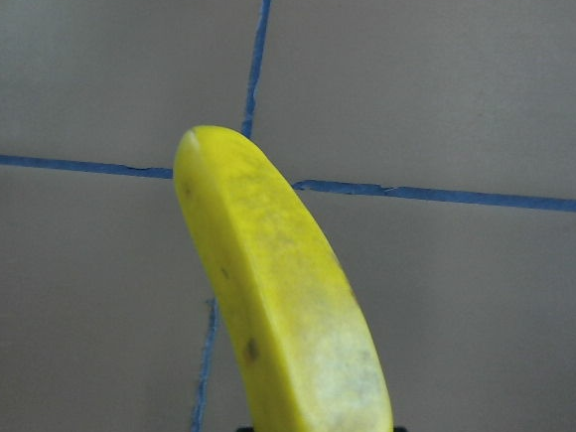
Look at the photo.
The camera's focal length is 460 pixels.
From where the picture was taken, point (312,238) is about 15 cm away.
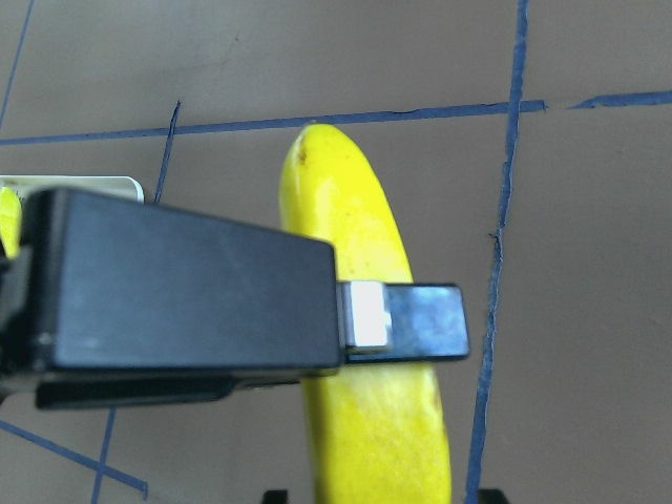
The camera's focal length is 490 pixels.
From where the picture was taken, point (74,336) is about 7 cm away.
